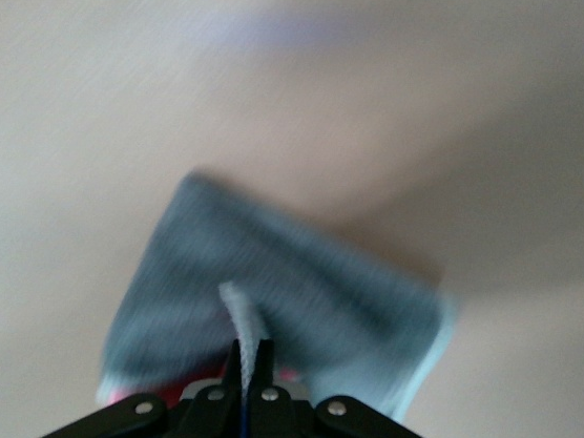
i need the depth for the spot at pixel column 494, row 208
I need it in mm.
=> Roughly 158 mm.
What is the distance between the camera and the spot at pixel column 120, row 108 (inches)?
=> It's about 6.0 in away.
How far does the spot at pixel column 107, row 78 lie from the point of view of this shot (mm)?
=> Close to 148 mm.
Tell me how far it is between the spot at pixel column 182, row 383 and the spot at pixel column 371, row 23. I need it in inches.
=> I'd say 5.8 in.
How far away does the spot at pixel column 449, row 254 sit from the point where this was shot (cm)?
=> Looks like 16.8 cm.
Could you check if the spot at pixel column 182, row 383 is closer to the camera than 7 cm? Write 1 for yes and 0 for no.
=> 0
